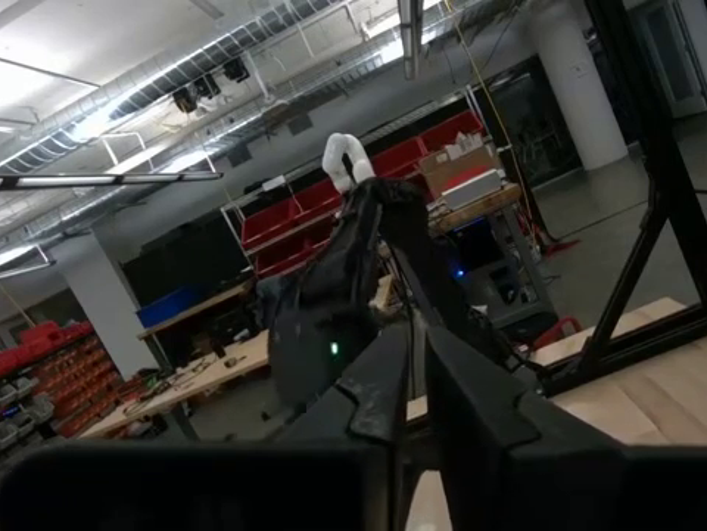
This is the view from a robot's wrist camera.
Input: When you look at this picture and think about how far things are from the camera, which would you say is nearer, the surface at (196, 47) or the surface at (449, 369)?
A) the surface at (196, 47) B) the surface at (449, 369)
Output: B
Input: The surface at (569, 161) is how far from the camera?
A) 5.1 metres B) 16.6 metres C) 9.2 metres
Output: A
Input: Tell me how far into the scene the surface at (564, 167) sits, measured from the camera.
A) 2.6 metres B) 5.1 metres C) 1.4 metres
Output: B
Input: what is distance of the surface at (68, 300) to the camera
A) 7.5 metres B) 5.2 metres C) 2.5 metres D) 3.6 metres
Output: B
